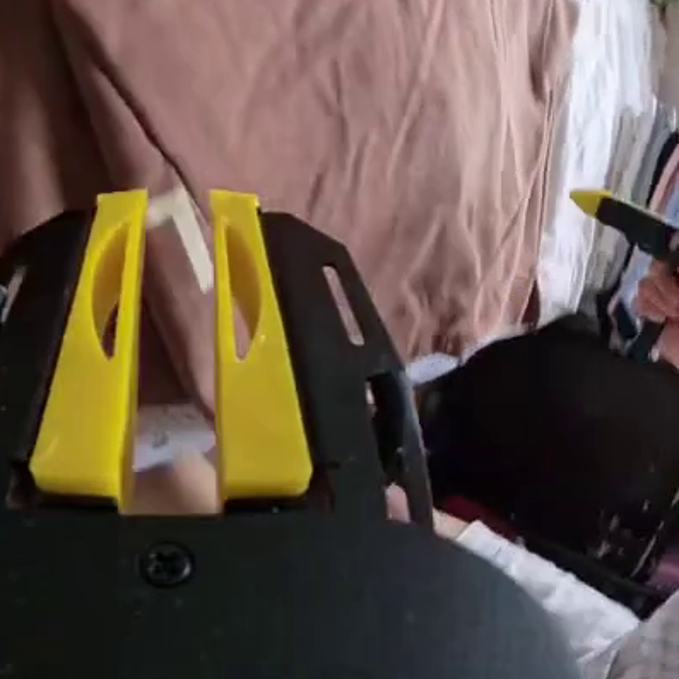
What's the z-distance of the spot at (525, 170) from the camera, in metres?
It's 0.429 m away.
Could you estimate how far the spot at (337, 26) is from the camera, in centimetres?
Roughly 21.0 cm from the viewpoint.
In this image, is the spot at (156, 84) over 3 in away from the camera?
yes
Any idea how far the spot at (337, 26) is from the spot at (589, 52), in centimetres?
Around 46.2 cm, point to point.
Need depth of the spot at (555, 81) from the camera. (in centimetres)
Depth: 42.7 cm.
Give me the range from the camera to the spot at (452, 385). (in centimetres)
About 134.3 cm from the camera.
